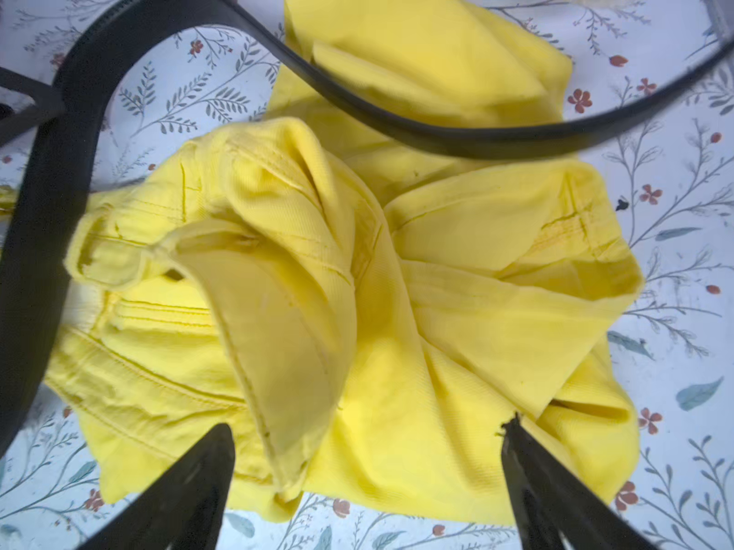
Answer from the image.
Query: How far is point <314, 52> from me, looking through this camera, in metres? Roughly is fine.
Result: Roughly 0.24 m
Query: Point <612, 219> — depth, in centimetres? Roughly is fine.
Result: Roughly 20 cm
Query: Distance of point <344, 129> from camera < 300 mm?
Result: Yes
